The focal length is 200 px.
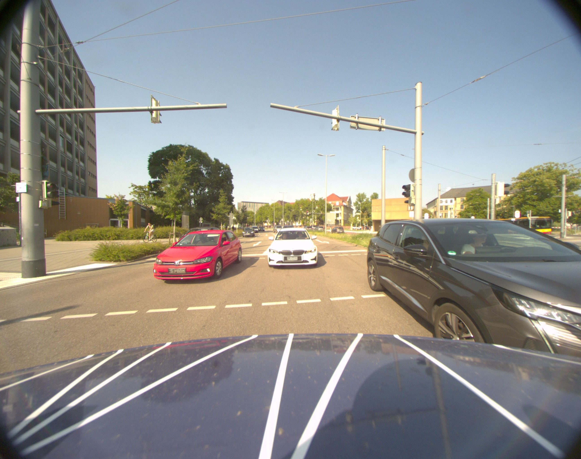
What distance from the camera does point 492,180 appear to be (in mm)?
7881

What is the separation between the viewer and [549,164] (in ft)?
203

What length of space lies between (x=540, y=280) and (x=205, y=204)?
4780 cm

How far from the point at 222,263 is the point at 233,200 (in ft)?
144

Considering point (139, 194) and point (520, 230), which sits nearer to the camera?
point (520, 230)

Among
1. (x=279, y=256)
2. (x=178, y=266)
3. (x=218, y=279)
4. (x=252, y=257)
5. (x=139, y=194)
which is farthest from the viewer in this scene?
(x=139, y=194)

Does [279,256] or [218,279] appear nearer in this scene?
[218,279]

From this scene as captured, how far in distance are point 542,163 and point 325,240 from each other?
8779 cm

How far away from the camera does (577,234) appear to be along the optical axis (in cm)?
3775

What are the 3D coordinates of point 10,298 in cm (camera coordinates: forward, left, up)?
(525, 724, -171)

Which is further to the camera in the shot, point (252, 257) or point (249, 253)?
point (249, 253)

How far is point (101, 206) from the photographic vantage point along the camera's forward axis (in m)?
26.5

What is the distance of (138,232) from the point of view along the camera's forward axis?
22870 millimetres

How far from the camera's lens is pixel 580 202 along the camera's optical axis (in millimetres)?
57198

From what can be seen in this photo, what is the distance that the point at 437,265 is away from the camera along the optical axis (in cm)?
263

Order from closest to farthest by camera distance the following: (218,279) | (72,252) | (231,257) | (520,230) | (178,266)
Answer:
(178,266)
(218,279)
(231,257)
(72,252)
(520,230)

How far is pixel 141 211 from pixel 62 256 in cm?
2870

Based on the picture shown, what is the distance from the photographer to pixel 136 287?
19.6 feet

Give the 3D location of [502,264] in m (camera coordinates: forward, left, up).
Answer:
(2.56, -2.65, -0.41)

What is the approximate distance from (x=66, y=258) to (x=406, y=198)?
652 inches

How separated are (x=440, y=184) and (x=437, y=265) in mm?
31748

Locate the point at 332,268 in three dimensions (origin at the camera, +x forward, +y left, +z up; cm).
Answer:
(789, -158, -141)

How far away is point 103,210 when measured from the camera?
26.7 metres
